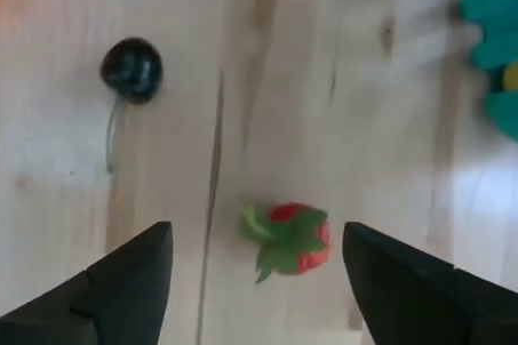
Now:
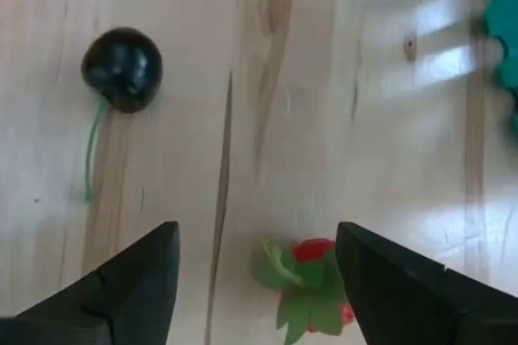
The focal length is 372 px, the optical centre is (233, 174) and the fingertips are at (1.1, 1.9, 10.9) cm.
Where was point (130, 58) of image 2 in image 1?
[138, 64]
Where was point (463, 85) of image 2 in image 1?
[438, 66]
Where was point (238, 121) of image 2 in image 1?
[228, 108]
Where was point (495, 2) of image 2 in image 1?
out of view
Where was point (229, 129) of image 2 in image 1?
[220, 116]
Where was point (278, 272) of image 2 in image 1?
[256, 229]
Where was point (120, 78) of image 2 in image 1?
[129, 80]
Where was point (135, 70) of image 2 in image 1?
[141, 73]
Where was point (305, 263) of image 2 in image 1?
[277, 223]
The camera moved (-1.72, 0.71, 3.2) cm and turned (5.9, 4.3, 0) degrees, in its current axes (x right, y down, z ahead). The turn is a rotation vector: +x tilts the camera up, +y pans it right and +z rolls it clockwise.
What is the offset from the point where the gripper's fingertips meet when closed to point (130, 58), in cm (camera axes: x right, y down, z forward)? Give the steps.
Match in image 1: (138, 64)
Lens distortion: small
With the camera's turn undone = (138, 64) rotated by (-5.9, -4.3, 0) degrees = (110, 103)
Disparity in y = 103 − 58 = 45 px
Pixels from centre = 103 − 174 = -71 px
Depth = (focal length × move down − pixels from centre × move ahead) / disparity = (372 × 0.71 − (-71) × 3.2) / 45 = (264.12 − (-227.2)) / 45 = 491.32 / 45 = 10.9 cm
Right of the camera = (x − centre x) × depth / focal length = (130 − 233) × 10.9 / 372 = -3.0 cm
Down from the camera = (y − centre y) × depth / focal length = (58 − 174) × 10.9 / 372 = -3.4 cm
Offset = (right, down, depth) − fingertips = (-3.0, -3.4, 10.9) − (1.1, 1.9, 10.9) = (-4.1, -5.3, 0.0) cm
If I closed now, would that point be between the fingertips? no
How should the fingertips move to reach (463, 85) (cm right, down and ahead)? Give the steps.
Match in image 1: (438, 66)
Lens distortion: small
With the camera's turn undone = (438, 66) rotated by (-5.9, -4.3, 0) degrees = (399, 110)
Disparity in x = 399 − 463 = -64 px
Pixels from centre = 399 − 233 = 166 px
Depth = (focal length × move right − pixels from centre × move ahead) / disparity = (372 × (-1.72) − 166 × 3.2) / (-64) = (-639.84 − 531.2) / (-64) = -1171.04 / (-64) = 18.3 cm
Right of the camera ≈ 11.5 cm
Down from the camera ≈ -4.4 cm
Offset = (right, down, depth) − fingertips = (11.5, -4.4, 18.3) − (1.1, 1.9, 10.9) = (10.4, -6.3, 7.4) cm
If I closed now, would that point be between the fingertips? no
